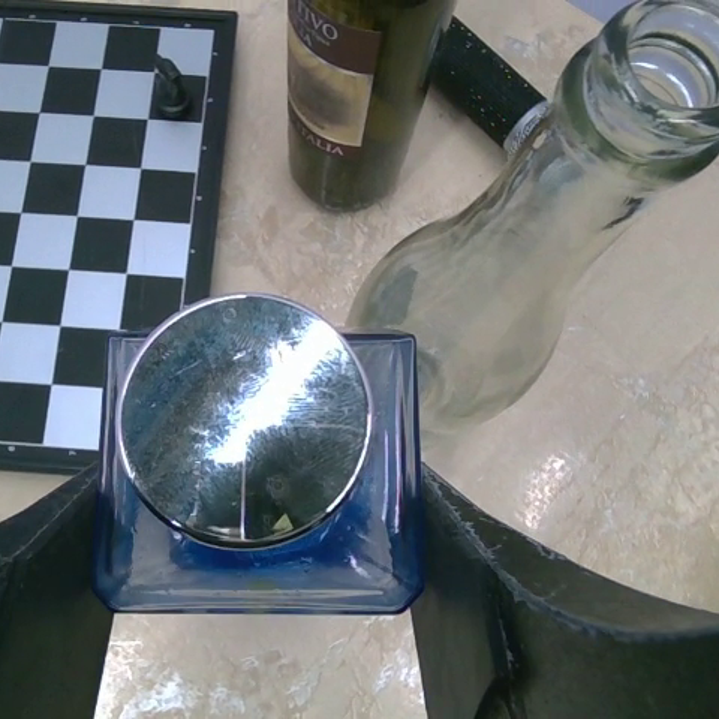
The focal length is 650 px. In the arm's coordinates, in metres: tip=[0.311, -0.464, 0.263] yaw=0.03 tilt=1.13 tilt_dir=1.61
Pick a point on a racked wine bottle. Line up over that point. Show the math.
Racked wine bottle: at (360, 41)
Going straight down, the gripper lands at: (262, 470)
Error right in the picture ≈ 0.033 m
Error up in the picture ≈ 0.187 m
Picture right, in the arm's axes = (cos(yaw), sin(yaw)) = (cos(0.03), sin(0.03)) = (1.000, 0.030)
Picture up, in the arm's axes = (-sin(yaw), cos(yaw)) = (-0.030, 1.000)
Move = error right × picture right + error up × picture up = 0.033 × (1.000, 0.030) + 0.187 × (-0.030, 1.000) = (0.027, 0.188) m
Target = tip + move = (0.311, -0.464) + (0.027, 0.188) = (0.338, -0.276) m
Length of the move = √(0.027² + 0.188²) = 0.190 m
Already lined up (within 0.02 m)? 0.190 ≥ 0.02, so no
